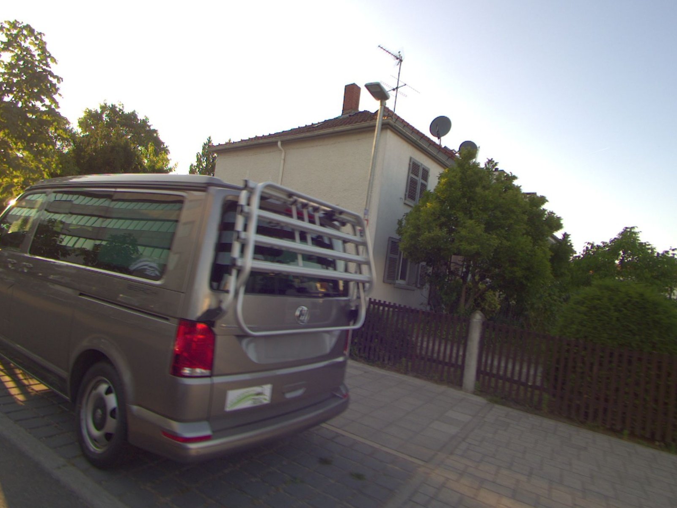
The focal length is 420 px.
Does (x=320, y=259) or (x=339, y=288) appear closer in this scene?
(x=320, y=259)

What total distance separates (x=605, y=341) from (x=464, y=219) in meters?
4.97

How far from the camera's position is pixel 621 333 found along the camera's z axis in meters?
5.43

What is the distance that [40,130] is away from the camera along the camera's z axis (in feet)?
21.6

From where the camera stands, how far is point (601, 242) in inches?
775

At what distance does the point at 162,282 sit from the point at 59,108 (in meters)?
5.86

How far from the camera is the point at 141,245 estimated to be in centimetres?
273

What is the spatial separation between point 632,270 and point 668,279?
110 inches

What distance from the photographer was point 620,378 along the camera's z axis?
17.6 feet

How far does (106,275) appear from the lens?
111 inches

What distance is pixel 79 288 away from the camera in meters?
2.96

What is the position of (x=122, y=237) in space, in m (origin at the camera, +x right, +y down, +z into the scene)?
(-1.57, -0.11, 3.00)

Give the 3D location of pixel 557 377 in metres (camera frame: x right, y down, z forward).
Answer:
(3.03, 1.65, 5.84)

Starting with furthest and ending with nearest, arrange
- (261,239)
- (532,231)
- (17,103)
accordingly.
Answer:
(532,231) > (17,103) > (261,239)

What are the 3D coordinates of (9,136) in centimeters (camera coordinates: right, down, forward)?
(-568, -194, 709)

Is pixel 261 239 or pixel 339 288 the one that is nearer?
pixel 261 239

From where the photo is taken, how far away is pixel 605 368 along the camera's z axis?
17.9 ft

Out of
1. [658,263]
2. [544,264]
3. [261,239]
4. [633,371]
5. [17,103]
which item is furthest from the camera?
[658,263]

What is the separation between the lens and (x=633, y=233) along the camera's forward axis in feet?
67.5

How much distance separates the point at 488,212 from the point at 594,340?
16.0ft

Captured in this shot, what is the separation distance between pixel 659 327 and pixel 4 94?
9.67 m

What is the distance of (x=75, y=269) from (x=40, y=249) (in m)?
0.63
